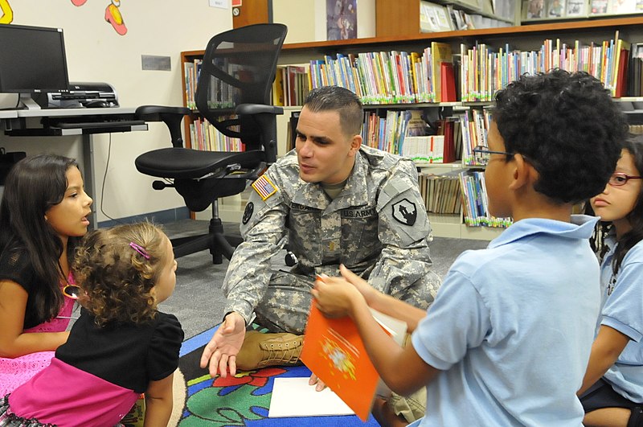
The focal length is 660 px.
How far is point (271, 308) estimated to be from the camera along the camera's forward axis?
2023 mm

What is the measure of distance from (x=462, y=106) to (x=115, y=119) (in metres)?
1.97

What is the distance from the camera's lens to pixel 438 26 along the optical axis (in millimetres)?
6398

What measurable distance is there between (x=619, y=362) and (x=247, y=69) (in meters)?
2.51

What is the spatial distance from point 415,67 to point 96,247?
9.24 feet

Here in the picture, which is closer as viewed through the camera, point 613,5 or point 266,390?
point 266,390

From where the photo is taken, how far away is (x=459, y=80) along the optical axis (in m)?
3.82

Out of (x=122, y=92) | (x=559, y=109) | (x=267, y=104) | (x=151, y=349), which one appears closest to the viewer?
(x=559, y=109)

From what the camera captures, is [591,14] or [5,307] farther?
[591,14]

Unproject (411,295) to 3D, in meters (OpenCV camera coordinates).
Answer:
(0.27, 0.24, 1.96)

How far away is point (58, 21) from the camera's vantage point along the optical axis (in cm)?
379

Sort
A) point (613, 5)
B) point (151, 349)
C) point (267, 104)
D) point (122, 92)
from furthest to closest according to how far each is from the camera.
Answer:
point (613, 5), point (122, 92), point (267, 104), point (151, 349)

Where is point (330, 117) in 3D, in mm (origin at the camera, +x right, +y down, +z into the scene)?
(26, -276, 1879)

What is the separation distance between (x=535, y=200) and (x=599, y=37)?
3.04 metres

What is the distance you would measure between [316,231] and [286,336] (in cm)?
34

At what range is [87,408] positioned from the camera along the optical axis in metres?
1.27

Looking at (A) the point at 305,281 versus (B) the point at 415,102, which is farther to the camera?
(B) the point at 415,102

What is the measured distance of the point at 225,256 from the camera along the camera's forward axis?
3295mm

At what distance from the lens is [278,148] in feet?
16.5

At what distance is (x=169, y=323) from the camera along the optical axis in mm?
1345

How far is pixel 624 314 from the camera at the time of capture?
1219mm

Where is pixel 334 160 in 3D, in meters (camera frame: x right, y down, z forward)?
(0.04, -0.15, 1.89)

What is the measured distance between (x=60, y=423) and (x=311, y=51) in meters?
3.41
